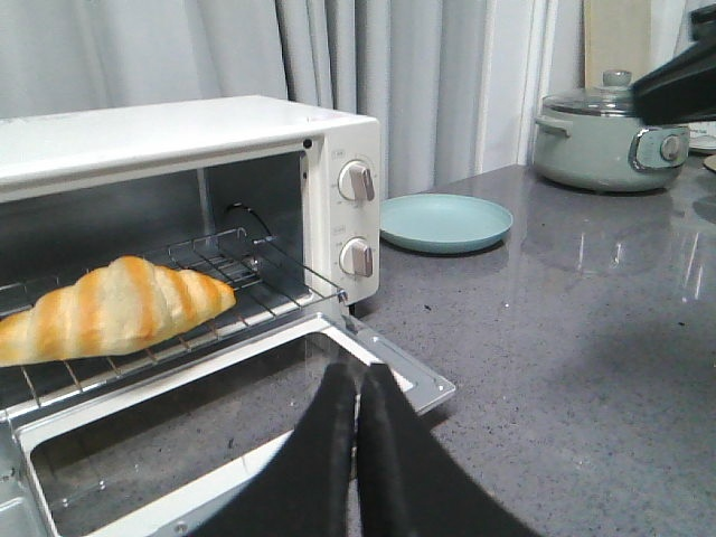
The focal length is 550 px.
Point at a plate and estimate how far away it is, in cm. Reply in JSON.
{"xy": [421, 223], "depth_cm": 75.8}
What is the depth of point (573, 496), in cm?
34.3
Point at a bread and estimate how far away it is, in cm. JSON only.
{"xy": [128, 304], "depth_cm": 34.8}
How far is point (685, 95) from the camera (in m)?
0.28
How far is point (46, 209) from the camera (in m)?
0.49
